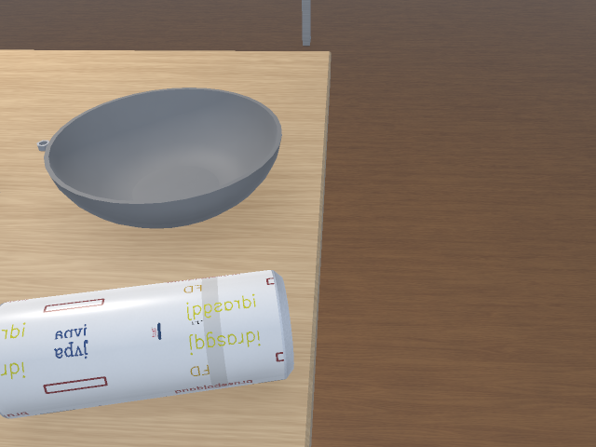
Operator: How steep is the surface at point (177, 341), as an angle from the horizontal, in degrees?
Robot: 45
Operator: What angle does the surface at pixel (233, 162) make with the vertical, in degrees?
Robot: 58
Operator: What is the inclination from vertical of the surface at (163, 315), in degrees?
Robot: 71
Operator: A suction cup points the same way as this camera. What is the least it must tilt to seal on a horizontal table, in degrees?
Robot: 52
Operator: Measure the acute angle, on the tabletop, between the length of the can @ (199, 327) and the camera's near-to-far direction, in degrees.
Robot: 82
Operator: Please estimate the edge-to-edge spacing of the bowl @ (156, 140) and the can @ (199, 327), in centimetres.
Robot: 6
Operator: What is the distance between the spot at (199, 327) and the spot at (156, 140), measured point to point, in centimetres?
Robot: 24
